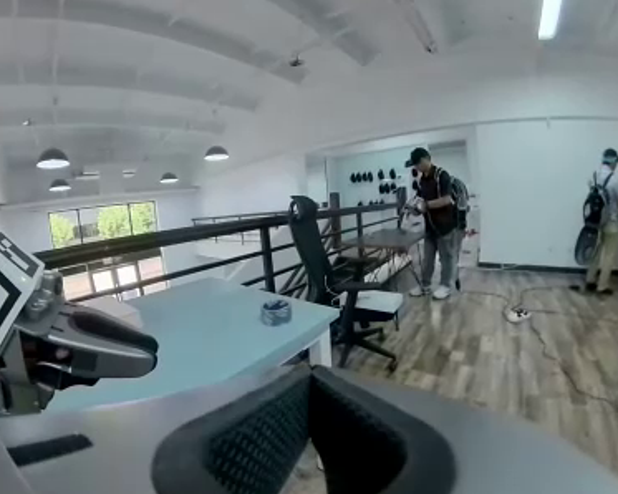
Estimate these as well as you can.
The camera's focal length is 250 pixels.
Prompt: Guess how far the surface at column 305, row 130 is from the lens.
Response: 4.90 m

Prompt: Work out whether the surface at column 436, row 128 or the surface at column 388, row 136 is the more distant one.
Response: the surface at column 388, row 136

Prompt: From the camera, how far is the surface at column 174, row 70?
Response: 3.58 m

